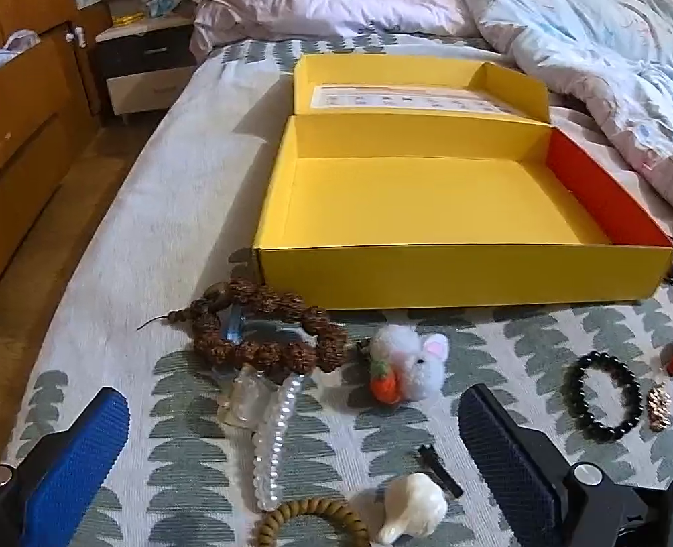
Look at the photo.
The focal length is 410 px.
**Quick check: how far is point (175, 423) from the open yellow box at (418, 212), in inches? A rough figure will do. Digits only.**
11

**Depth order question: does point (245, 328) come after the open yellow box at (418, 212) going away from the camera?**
No.

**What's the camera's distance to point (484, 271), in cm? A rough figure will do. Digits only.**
27

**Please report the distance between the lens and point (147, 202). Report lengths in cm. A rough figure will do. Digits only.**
41

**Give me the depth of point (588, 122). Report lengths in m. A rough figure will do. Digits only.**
0.57

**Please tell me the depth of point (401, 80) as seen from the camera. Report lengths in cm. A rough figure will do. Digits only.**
65

